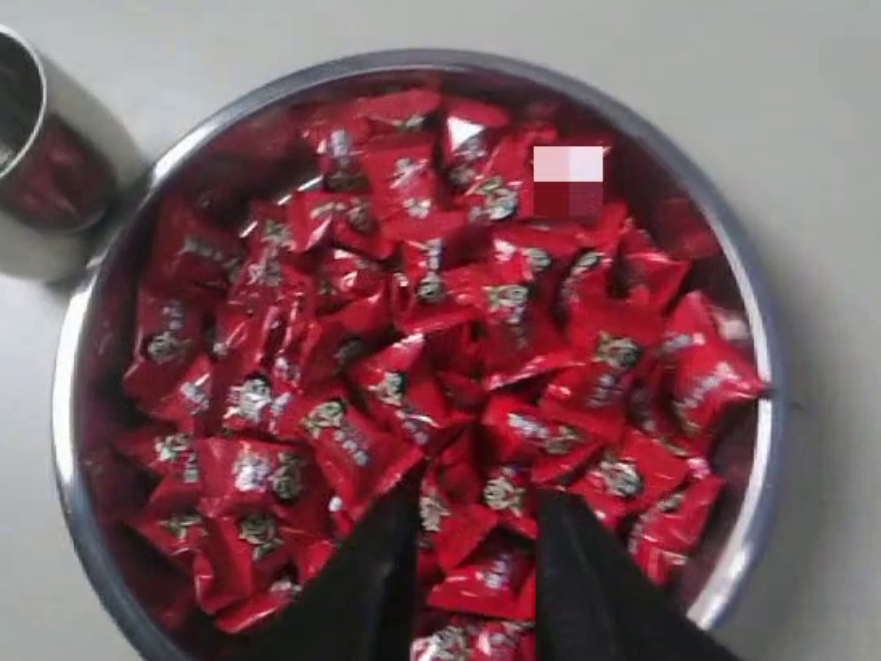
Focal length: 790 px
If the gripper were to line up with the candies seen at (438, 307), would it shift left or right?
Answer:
left
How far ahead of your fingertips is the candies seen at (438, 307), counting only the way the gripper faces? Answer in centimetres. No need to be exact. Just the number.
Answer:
16
